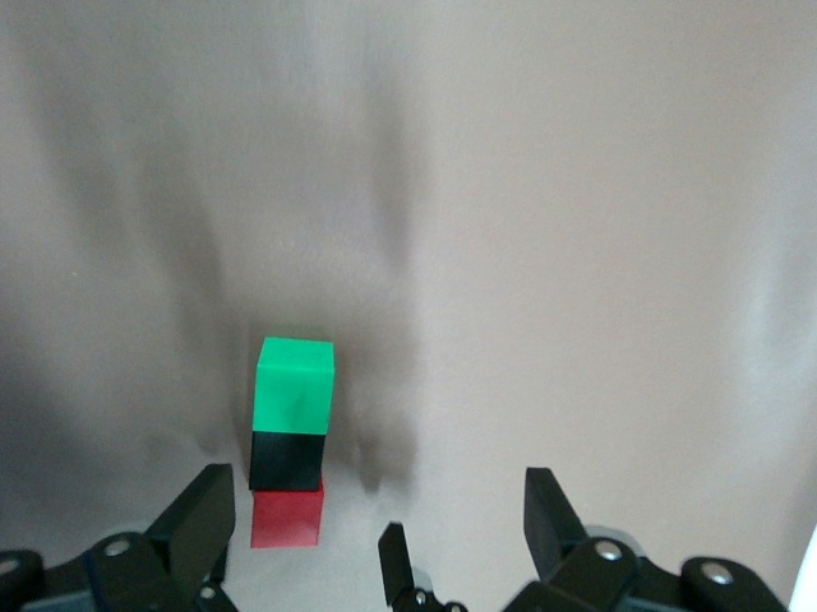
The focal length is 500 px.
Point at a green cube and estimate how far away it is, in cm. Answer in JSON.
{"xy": [296, 369], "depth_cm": 21.7}
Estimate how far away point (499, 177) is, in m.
0.247
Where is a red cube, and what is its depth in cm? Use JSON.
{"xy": [285, 515], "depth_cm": 24.1}
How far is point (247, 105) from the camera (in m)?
0.216
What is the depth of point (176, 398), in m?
0.255
